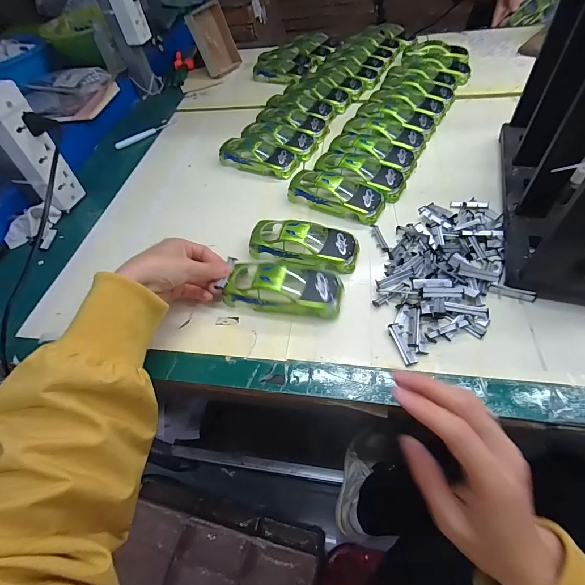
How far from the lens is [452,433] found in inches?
7.58

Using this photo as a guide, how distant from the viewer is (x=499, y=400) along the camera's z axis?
0.919 ft

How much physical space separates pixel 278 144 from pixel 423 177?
8.86 inches

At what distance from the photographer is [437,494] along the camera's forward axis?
20.1cm

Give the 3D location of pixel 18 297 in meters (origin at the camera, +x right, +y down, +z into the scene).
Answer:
(-0.346, 0.007, 0.415)

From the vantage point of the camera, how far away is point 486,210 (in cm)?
40.2

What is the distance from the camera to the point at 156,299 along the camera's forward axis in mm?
302

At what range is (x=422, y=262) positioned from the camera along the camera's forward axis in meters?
0.36

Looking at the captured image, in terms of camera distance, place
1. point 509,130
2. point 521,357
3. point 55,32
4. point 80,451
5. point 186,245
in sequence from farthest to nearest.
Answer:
point 55,32 > point 509,130 > point 186,245 > point 521,357 > point 80,451

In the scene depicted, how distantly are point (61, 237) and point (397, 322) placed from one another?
482 millimetres

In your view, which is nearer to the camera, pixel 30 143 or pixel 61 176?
pixel 30 143

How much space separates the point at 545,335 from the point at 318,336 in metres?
0.21

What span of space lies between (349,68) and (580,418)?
2.232 ft

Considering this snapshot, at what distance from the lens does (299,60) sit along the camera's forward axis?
70.9 cm

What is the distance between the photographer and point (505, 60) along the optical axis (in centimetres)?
64.6

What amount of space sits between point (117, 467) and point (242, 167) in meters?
0.42

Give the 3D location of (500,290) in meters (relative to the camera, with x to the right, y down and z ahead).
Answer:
(0.213, -0.002, 0.336)

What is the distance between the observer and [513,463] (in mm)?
197

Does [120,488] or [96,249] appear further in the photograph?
[96,249]

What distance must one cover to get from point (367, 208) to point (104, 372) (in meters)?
0.33

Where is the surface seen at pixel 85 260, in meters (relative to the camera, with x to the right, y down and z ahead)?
(-0.277, -0.043, 0.438)

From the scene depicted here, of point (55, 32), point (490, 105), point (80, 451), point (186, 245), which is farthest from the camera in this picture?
point (55, 32)

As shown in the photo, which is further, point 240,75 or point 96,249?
point 240,75
